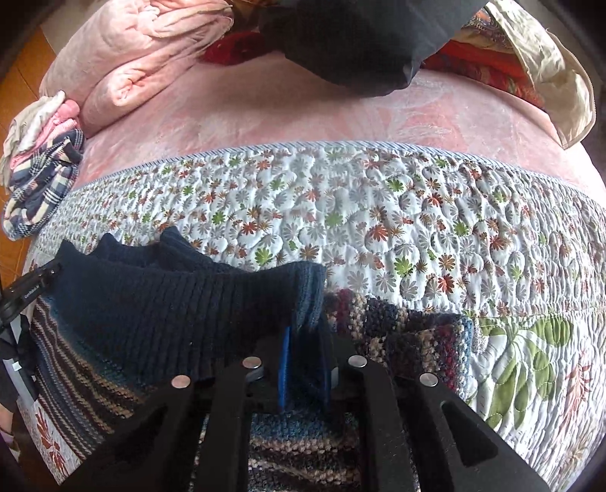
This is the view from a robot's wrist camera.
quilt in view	yes
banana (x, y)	not found
